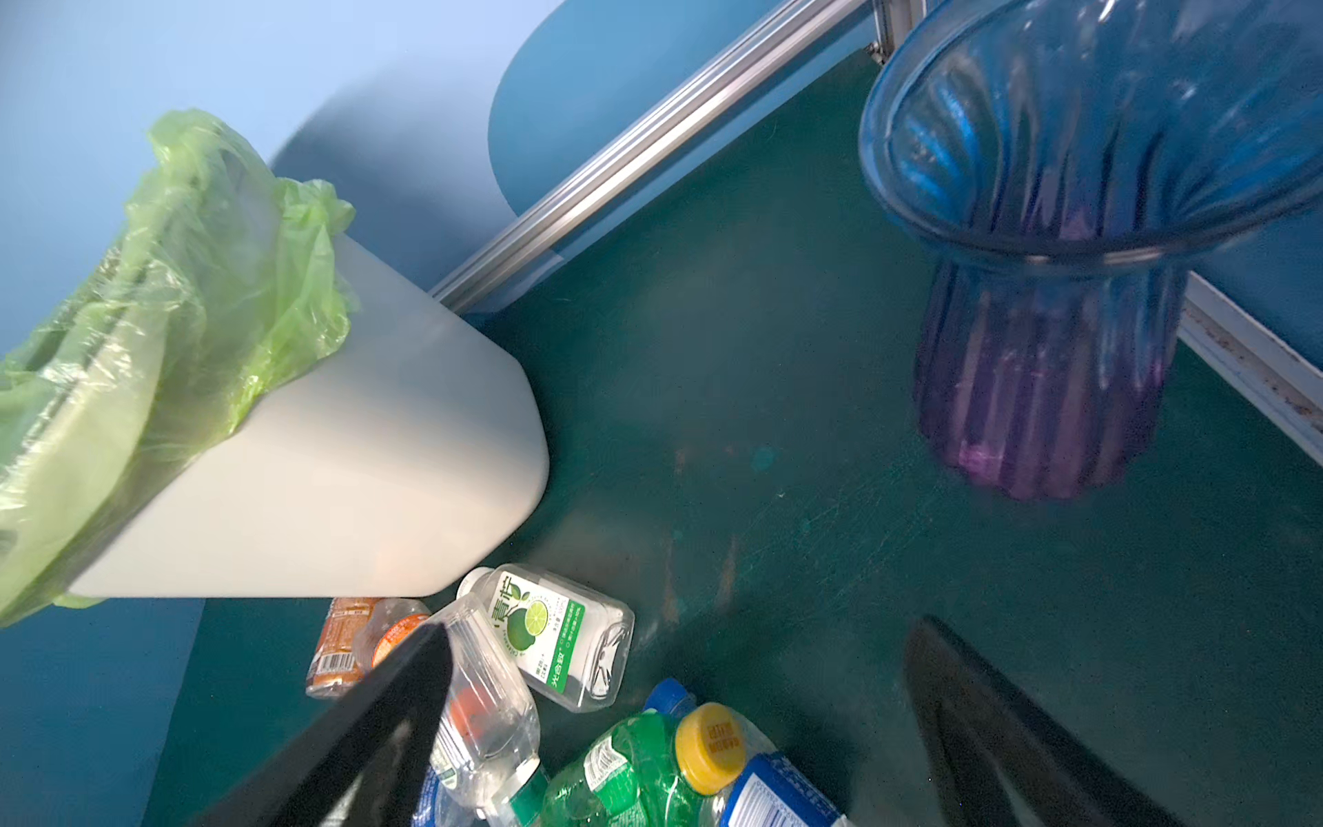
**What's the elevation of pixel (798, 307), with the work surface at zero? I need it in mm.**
roughly 0mm

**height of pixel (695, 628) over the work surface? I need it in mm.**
roughly 0mm

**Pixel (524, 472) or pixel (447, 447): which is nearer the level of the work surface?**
pixel (524, 472)

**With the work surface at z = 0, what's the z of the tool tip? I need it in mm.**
roughly 229mm

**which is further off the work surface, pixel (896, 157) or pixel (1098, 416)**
pixel (896, 157)

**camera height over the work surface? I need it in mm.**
roughly 321mm

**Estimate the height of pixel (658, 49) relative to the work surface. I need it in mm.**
roughly 112mm

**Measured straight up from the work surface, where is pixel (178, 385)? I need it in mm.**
roughly 271mm

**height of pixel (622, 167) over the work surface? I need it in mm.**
roughly 75mm

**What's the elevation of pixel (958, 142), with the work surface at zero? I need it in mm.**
roughly 189mm

